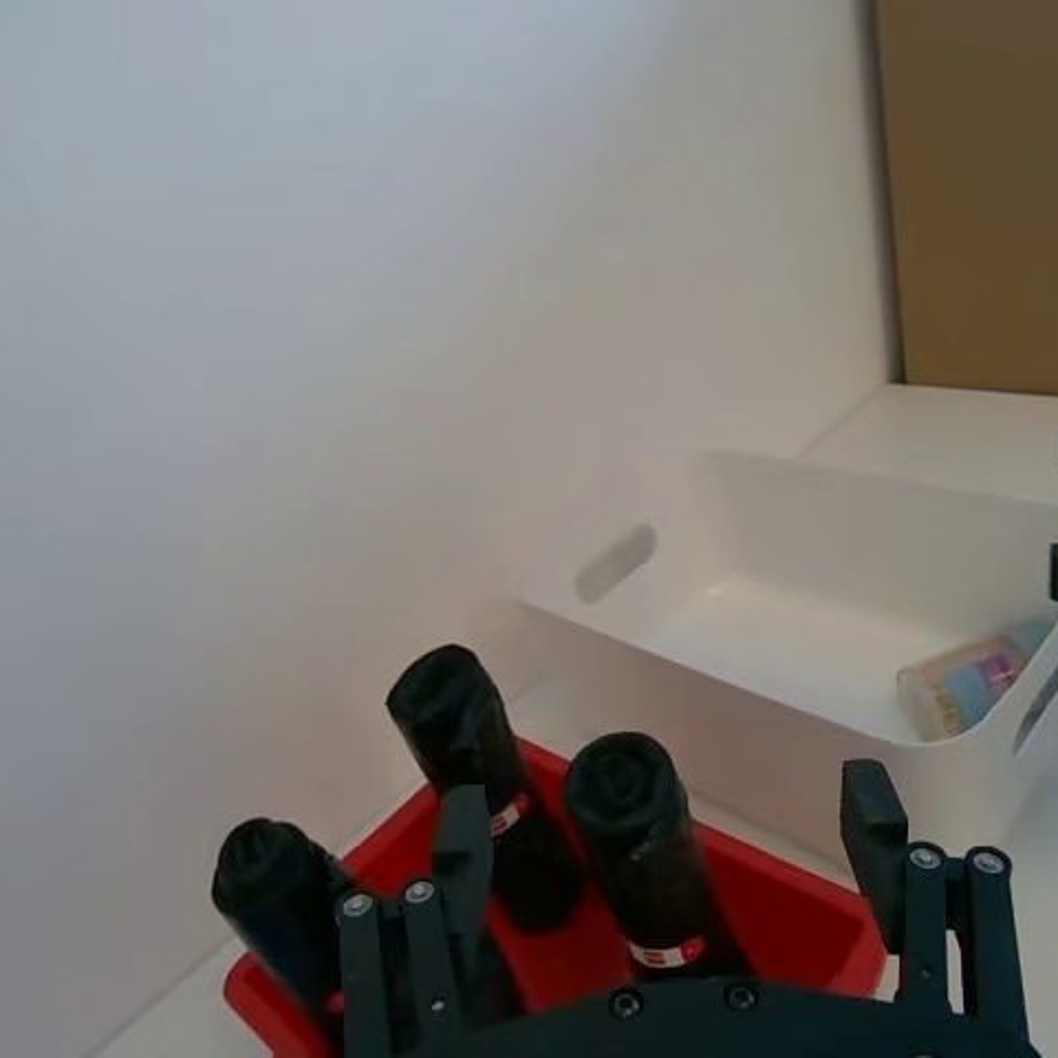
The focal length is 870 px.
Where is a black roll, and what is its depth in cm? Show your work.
Location: (629, 803)
Edges: (599, 887), (699, 845)
Size in pixels = √((699 − 599)² + (887 − 845)²) = 108 px
Physical size ≈ 3.7 cm
Depth = focal length × physical size / size in pixels = 870 × 3.7 / 108 = 29.8 cm
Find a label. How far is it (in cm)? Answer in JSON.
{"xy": [653, 957], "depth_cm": 31.4}
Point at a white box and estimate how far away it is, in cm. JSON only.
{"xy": [737, 611], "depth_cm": 62.6}
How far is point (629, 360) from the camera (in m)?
0.637
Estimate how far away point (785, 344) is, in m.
0.781
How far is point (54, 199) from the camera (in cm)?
36.6
